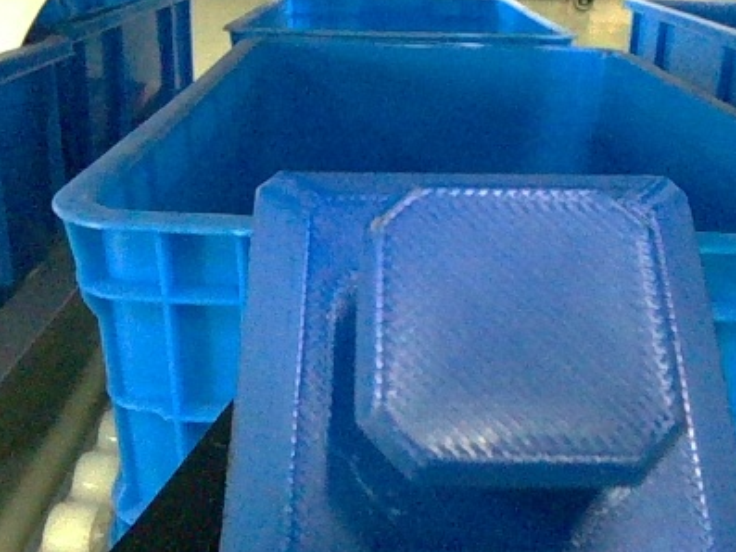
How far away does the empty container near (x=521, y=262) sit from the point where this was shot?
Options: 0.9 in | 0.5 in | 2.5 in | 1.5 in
2.5 in
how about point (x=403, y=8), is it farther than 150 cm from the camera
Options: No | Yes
No
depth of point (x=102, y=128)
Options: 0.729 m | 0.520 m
0.729 m
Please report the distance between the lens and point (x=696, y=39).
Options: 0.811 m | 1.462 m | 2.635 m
0.811 m
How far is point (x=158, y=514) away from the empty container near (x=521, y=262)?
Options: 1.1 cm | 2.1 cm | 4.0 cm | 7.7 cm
4.0 cm
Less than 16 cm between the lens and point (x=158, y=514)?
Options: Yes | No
Yes
